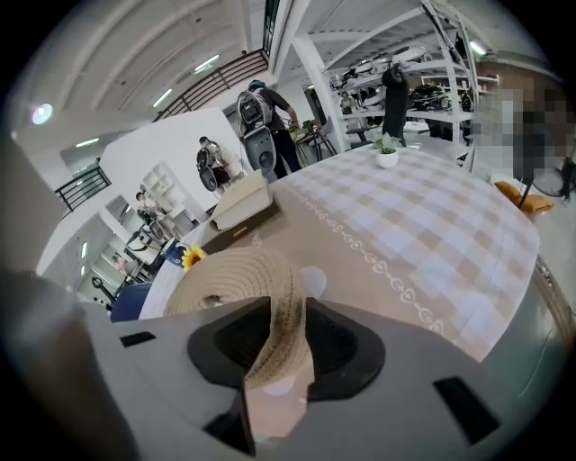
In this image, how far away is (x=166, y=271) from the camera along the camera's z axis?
46.6 centimetres

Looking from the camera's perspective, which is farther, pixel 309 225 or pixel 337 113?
pixel 337 113

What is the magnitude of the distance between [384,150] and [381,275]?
1.061ft

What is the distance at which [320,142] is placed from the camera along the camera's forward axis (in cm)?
212.0

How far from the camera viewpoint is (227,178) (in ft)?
8.71

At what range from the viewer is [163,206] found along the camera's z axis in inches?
116.34

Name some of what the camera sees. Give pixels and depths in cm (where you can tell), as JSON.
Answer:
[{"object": "box", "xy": [241, 203], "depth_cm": 29.0}, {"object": "hat brim", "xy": [281, 298]}]

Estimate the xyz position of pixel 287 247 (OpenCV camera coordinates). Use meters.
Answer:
(-0.003, 0.029, 0.267)

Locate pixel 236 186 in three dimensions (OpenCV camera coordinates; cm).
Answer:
(-17.2, -14.9, 41.7)

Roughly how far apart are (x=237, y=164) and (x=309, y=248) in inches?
122.10

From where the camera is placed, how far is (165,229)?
2.77m

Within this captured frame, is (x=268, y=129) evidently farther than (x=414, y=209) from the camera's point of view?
Yes

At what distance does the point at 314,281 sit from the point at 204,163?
303.8 centimetres

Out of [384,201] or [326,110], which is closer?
[384,201]

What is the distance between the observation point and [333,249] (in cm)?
21.8

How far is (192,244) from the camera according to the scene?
0.52 m

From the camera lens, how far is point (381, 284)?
0.488 ft

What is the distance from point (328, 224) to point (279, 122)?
137.1 centimetres
